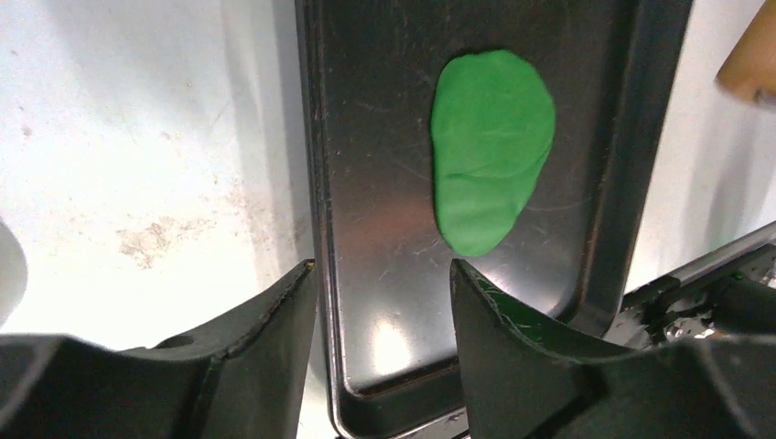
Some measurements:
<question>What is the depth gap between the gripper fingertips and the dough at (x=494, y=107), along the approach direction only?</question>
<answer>11.0 centimeters</answer>
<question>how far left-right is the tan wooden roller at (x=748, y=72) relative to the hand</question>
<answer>right by 16.6 centimeters</answer>
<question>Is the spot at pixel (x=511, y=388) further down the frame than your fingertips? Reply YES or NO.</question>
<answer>YES</answer>
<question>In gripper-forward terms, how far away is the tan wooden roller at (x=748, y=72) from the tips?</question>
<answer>8.4 centimeters</answer>
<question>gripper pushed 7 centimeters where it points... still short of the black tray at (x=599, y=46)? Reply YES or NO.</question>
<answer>YES</answer>
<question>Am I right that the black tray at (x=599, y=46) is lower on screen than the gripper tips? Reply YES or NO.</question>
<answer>NO</answer>
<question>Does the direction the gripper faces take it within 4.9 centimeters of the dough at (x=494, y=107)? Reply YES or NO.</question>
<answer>NO</answer>
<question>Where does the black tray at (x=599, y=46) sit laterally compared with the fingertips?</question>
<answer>right by 13.5 centimeters</answer>
